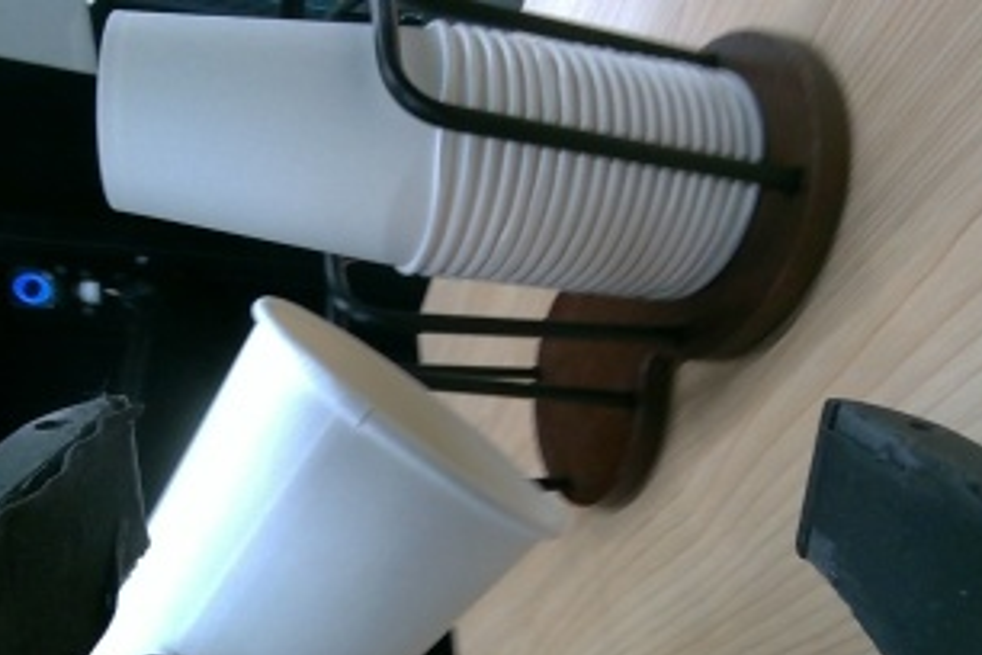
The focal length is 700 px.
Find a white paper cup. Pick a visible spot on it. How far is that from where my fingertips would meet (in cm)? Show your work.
Where the fingertips would meet: at (467, 425), depth: about 11.2 cm
White paper cup: at (351, 515), depth: about 11.8 cm
Ahead = object depth - fingertip depth = 11.8 - 11.2 = 0.6 cm
Right of the fingertips: about -1.9 cm
Down from the fingertips: about 1.6 cm
Total distance = sqrt(ahead^2 + right^2 + down^2) = sqrt(0.6^2 + (-1.9)^2 + 1.6^2) = 2.6 cm
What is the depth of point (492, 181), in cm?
18.9
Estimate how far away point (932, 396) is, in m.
0.162
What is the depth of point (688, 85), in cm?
20.5
